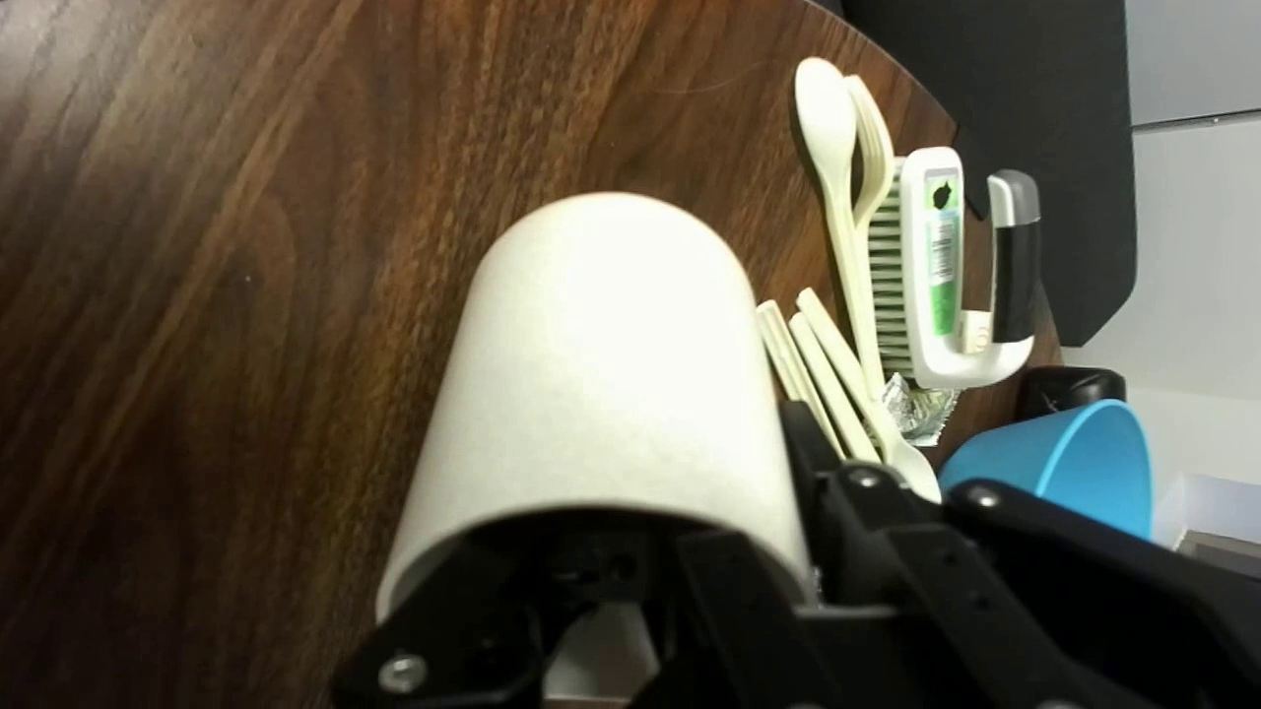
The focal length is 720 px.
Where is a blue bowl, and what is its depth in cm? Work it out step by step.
Pixel: (1092, 471)
Endpoints: (981, 433), (1150, 473)
Size in pixels = sqrt((1150 - 981)^2 + (473 - 433)^2) = 174 px
Real size ≈ 10.2 cm
Depth = focal length * real size / size in pixels = 720 * 10.2 / 174 = 42.2 cm
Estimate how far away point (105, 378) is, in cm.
16.0
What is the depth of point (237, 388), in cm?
17.7
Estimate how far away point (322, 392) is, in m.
0.189
